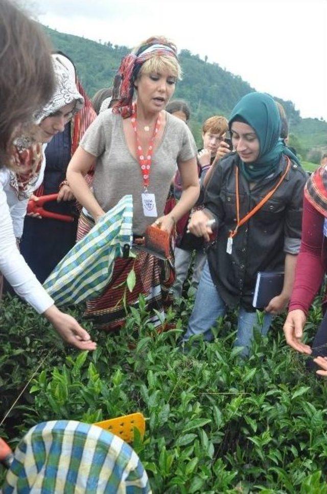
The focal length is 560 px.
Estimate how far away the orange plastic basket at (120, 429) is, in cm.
182.2
